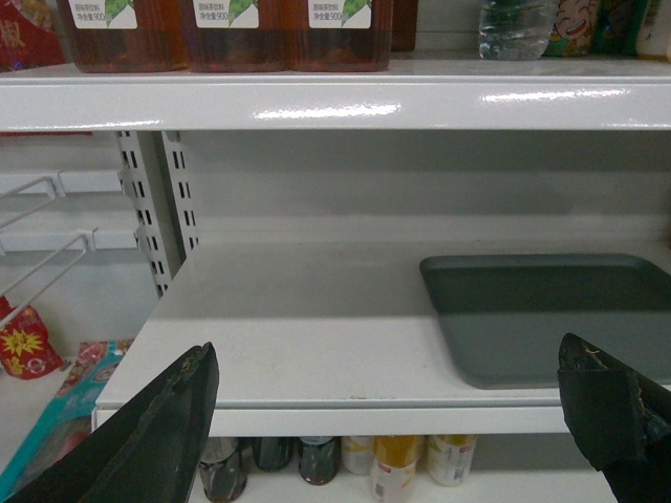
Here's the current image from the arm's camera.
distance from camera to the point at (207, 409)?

around 9.5 centimetres

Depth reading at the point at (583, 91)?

around 26.9 centimetres

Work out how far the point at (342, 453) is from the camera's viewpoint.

around 62.8 centimetres

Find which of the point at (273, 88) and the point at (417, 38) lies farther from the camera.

the point at (417, 38)

